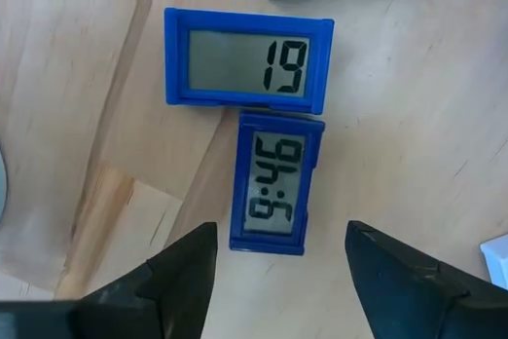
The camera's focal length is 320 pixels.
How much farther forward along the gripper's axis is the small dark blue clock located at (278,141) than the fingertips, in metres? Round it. 0.03 m.
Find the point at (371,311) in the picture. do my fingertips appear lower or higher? Higher.
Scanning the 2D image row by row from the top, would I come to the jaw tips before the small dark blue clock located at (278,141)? No.
